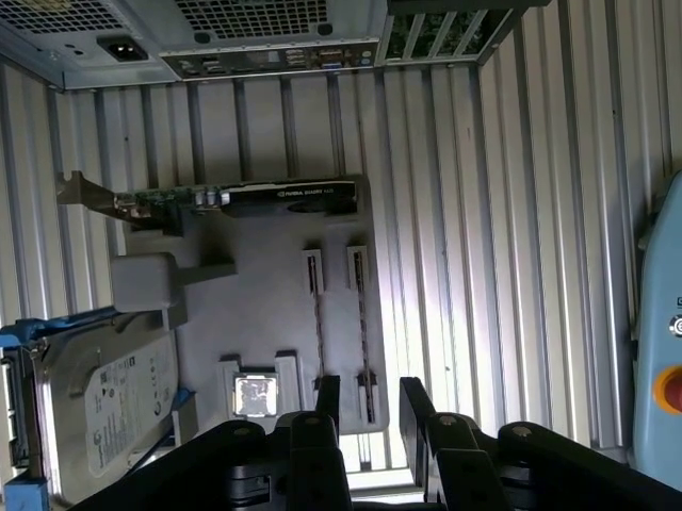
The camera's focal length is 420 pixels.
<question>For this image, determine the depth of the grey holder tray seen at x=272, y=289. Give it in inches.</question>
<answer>13.7 inches</answer>
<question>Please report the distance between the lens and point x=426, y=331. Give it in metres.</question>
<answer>0.357 metres</answer>
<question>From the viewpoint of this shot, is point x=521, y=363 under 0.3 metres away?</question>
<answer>nope</answer>
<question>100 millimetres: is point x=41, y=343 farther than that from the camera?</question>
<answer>yep</answer>
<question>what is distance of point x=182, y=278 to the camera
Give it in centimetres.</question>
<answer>23.3 centimetres</answer>
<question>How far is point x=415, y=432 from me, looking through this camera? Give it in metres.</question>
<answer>0.126 metres</answer>
